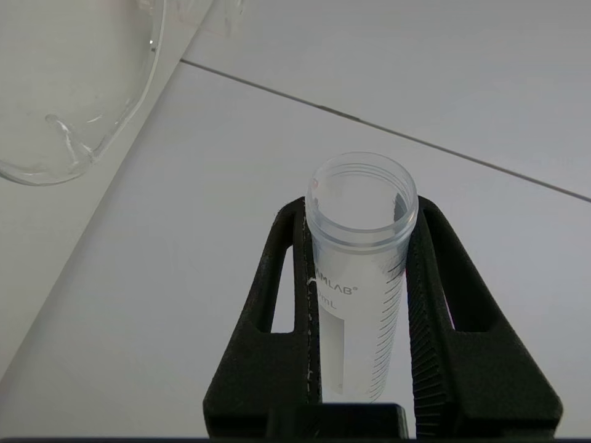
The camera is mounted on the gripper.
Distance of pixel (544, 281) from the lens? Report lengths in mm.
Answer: 380 mm
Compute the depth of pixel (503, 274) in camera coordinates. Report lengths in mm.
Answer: 378 mm
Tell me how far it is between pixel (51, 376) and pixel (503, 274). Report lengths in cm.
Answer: 39.8 cm
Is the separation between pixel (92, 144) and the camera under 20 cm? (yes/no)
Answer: No
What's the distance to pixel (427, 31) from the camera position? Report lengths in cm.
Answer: 47.5 cm
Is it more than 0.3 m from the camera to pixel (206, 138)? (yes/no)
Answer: Yes
